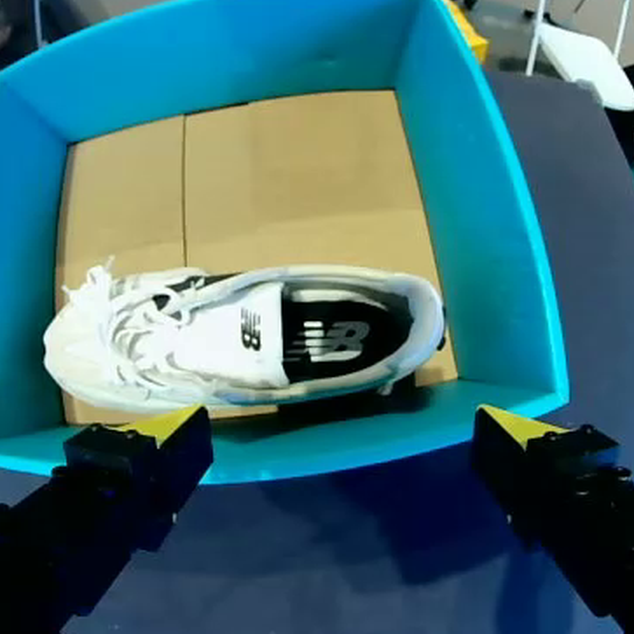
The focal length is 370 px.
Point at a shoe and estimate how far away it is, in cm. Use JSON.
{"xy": [276, 336], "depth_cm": 17.6}
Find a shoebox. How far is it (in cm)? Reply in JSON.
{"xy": [323, 109], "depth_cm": 32.6}
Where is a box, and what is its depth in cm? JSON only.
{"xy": [234, 48], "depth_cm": 24.8}
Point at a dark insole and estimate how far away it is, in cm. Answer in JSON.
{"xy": [330, 337], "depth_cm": 24.4}
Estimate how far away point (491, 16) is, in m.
1.470
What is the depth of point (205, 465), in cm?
10.0
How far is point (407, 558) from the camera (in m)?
0.253
